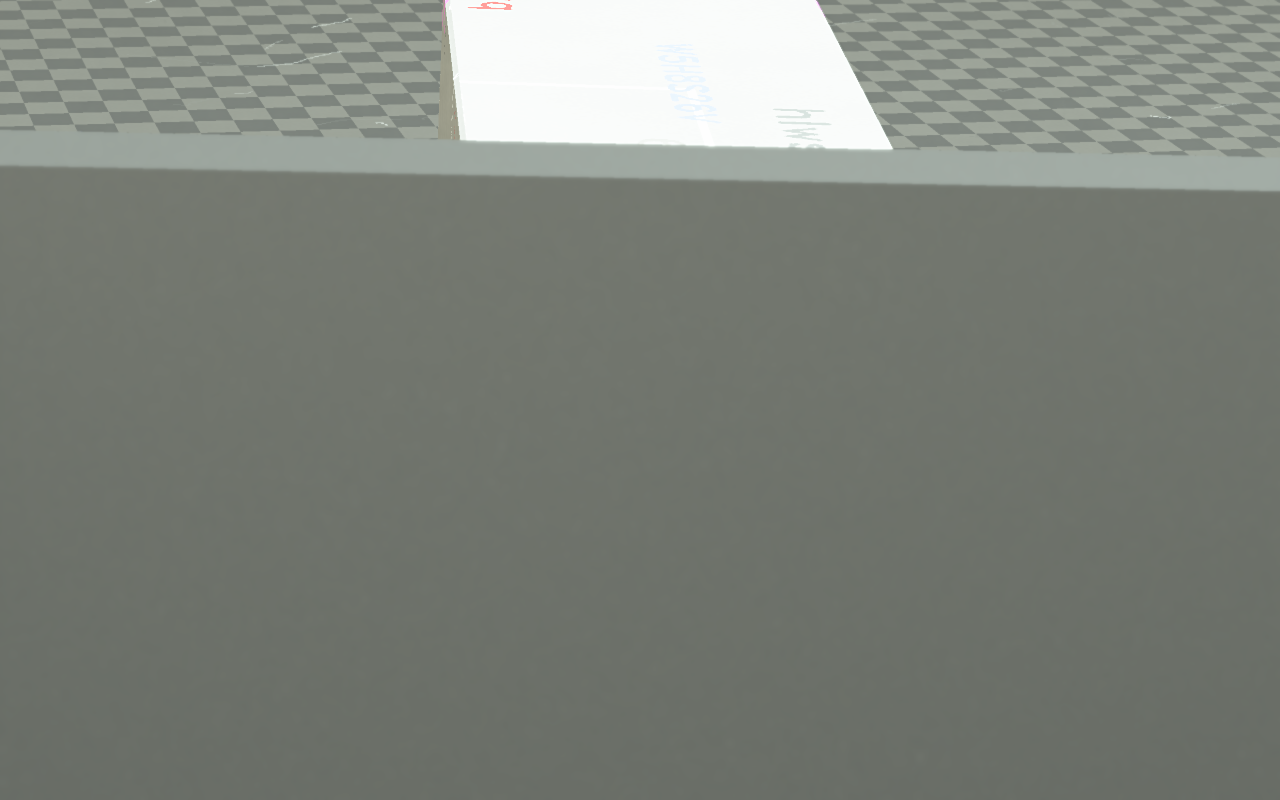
Relative to the camera, point (x=747, y=178) sits at a depth of 12 inches.
The vector from point (x=747, y=178) to point (x=282, y=587) has a length of 2 inches.
The camera sees point (x=280, y=211) at a depth of 12 inches.
The range from the camera to point (x=282, y=587) is 13 inches.
